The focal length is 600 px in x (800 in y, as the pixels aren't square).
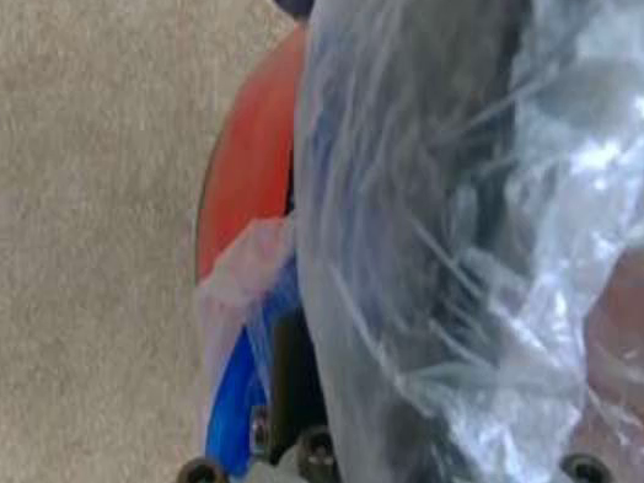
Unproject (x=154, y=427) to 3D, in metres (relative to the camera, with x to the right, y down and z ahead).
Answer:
(-0.121, 0.100, 0.420)

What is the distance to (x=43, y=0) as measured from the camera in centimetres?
40.2

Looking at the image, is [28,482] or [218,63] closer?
[28,482]

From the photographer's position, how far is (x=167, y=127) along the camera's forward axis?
0.436m

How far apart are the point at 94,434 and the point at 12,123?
6.51 inches

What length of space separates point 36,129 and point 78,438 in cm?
15.9

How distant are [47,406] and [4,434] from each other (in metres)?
0.029

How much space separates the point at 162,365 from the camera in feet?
1.393

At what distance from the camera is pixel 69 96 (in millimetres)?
405

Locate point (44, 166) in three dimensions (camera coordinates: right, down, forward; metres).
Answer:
(-0.186, -0.038, 0.395)

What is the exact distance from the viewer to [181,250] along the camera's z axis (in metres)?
0.435

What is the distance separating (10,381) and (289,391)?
330 mm

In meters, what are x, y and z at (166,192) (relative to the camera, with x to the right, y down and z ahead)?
(-0.113, -0.026, 0.432)

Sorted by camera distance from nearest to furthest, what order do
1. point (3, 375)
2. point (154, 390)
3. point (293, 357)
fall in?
point (293, 357), point (3, 375), point (154, 390)

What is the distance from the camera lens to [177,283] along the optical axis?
0.433 m

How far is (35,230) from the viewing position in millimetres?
390

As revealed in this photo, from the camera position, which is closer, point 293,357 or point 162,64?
point 293,357

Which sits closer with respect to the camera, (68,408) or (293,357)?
(293,357)

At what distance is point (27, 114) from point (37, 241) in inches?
2.49

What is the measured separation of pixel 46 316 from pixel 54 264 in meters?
0.027

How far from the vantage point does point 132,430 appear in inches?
16.24

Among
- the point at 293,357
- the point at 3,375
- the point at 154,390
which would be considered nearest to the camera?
the point at 293,357

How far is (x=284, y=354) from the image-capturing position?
0.120 meters
